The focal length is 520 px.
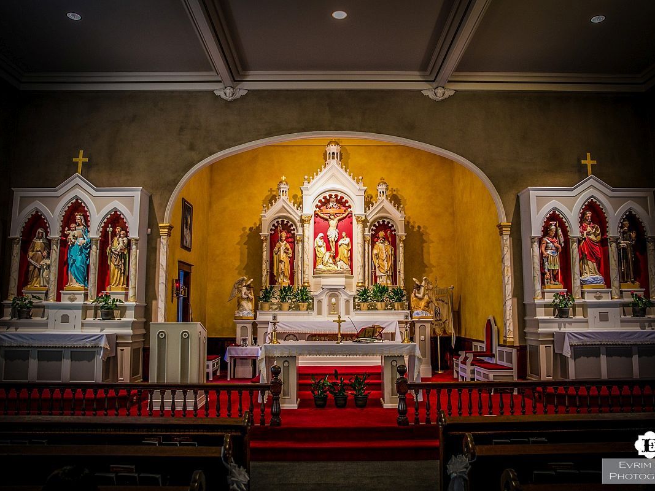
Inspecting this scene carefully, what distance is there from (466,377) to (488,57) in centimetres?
498

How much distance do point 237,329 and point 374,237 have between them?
3.43m

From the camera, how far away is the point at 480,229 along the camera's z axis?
10.0 metres

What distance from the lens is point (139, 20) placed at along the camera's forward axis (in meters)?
6.68

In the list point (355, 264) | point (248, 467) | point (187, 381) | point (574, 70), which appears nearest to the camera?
point (248, 467)

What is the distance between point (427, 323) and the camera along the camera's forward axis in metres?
10.1

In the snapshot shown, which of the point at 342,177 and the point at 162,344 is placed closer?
the point at 162,344

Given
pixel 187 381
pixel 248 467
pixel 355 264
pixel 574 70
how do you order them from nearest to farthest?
pixel 248 467 → pixel 187 381 → pixel 574 70 → pixel 355 264

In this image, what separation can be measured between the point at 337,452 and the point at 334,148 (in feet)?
23.9

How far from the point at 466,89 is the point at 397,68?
1.18m

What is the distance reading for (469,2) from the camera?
19.8 ft

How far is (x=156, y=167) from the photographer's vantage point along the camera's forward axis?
26.6 ft

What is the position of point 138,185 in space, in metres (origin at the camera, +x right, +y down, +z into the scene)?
(-2.92, -0.92, 8.08)

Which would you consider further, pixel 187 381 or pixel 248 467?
pixel 187 381

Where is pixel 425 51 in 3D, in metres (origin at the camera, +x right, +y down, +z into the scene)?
(1.42, -2.80, 7.52)

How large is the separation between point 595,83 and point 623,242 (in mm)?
2572

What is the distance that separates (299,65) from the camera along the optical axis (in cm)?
797

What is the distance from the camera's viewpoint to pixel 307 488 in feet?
14.6

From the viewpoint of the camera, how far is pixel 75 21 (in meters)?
6.72

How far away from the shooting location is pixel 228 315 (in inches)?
456

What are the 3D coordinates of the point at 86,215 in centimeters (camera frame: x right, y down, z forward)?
(-361, -44, 783)

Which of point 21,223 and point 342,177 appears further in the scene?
point 342,177

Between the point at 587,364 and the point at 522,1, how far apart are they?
4.78 m
